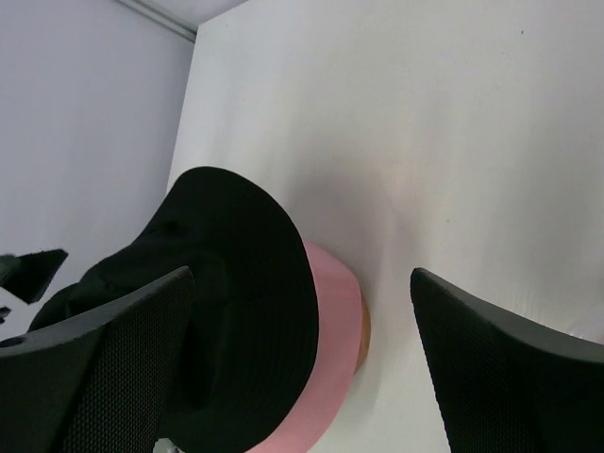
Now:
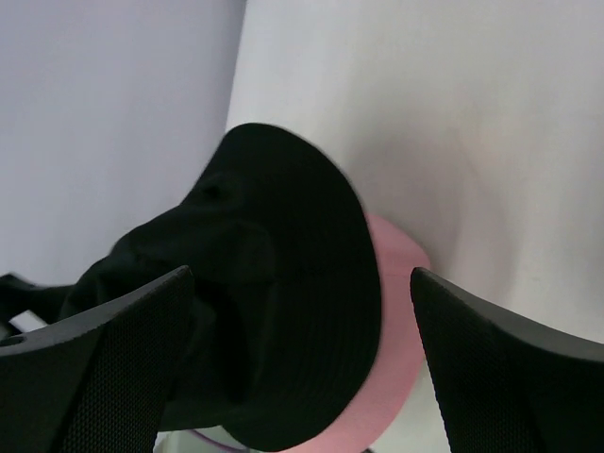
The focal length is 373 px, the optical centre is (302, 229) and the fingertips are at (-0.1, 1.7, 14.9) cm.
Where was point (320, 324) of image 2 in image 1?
[266, 338]
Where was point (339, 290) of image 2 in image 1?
[282, 308]
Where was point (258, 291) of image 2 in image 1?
[214, 310]
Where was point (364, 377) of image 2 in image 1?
[302, 384]
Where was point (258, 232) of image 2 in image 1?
[214, 261]
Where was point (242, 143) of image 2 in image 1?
[195, 184]
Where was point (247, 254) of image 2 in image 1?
[205, 280]
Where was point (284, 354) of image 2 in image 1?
[236, 364]
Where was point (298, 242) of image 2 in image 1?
[248, 269]
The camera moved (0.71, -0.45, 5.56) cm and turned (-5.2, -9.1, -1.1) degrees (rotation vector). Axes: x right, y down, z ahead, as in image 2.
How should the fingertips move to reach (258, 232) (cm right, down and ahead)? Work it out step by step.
Same point in image 1: (214, 261)
Lens distortion: small
Corrected for the turn = (214, 261) rotated by (5.2, 9.1, 1.1) degrees = (275, 226)
Shift in x = 275 - 258 = 17 px
Pixels from centre = 275 - 302 = -27 px
Depth = (focal length · move right - pixels from centre · move ahead) / shift = (373 · 0.71 - (-27) · 5.56) / 17 = (264.83 - (-150.12)) / 17 = 414.95 / 17 = 24.4 cm
Right of the camera = (x - centre x) · depth / focal length = (258 - 302) · 24.4 / 373 = -2.9 cm
Down from the camera = (y - centre y) · depth / focal length = (232 - 229) · 24.4 / 373 = 0.2 cm
From the fingertips = (right, down, depth) - fingertips = (-2.9, 0.2, 24.4) - (-0.1, 1.7, 14.9) = (-2.8, -1.5, 9.5) cm
Would closing now pinch that exact spot? no
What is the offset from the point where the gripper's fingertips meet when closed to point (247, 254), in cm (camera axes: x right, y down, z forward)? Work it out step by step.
Same point in image 1: (205, 280)
Lens distortion: small
Corrected for the turn = (205, 280) rotated by (5.2, 9.1, 1.1) degrees = (266, 244)
Shift in x = 266 - 247 = 19 px
Pixels from centre = 266 - 302 = -36 px
Depth = (focal length · move right - pixels from centre · move ahead) / shift = (373 · 0.71 - (-36) · 5.56) / 19 = (264.83 - (-200.16)) / 19 = 464.99 / 19 = 24.5 cm
Right of the camera = (x - centre x) · depth / focal length = (247 - 302) · 24.5 / 373 = -3.6 cm
Down from the camera = (y - centre y) · depth / focal length = (254 - 229) · 24.5 / 373 = 1.6 cm
From the fingertips = (right, down, depth) - fingertips = (-3.6, 1.6, 24.5) - (-0.1, 1.7, 14.9) = (-3.5, -0.1, 9.6) cm
Would closing now pinch that exact spot? no
